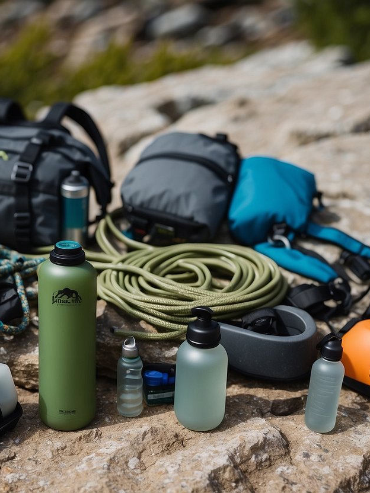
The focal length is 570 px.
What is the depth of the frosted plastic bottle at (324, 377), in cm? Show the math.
Edges: (333, 334), (317, 433)
Real span ≈ 39.8 cm
Span in the image = √((333 - 317)² + (433 - 334)²) = 100 px
Depth = focal length × real span / span in the image = 570 × 39.8 / 100 = 226.9 cm
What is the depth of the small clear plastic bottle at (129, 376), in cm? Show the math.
Edges: (130, 336), (129, 417)
Real span ≈ 34.8 cm
Span in the image = √((130 - 129)² + (417 - 336)²) = 81 px
Depth = focal length × real span / span in the image = 570 × 34.8 / 81 = 244.9 cm
